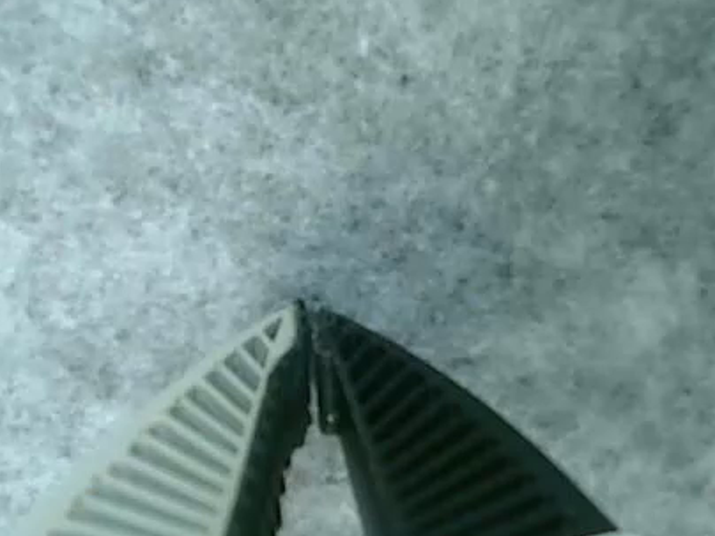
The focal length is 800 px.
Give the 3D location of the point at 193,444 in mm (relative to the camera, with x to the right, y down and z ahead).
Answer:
(-20, 21, 100)

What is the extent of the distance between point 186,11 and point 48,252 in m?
0.054

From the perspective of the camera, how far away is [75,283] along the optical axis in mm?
157

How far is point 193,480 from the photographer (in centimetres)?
9.5

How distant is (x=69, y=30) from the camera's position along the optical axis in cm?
13.7

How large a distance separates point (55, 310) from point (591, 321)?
105mm

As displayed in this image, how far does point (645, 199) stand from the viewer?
0.485 feet

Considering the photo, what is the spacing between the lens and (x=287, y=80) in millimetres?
140

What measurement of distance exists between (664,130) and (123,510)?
0.109m

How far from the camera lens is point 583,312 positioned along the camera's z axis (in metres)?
0.158

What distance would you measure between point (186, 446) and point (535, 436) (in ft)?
0.300

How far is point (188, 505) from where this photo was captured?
3.59 inches

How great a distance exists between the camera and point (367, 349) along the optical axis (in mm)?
124

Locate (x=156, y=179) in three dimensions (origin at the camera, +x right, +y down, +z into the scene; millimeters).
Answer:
(-37, -16, 148)

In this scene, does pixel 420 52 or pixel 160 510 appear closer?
pixel 160 510

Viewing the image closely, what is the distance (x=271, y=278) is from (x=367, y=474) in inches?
2.40

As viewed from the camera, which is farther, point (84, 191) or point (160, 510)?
point (84, 191)

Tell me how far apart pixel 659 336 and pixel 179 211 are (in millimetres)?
97

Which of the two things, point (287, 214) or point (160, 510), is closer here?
point (160, 510)

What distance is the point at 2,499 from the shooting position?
0.180m

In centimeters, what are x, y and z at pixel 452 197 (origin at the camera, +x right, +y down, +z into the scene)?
(1.8, -1.3, 14.8)
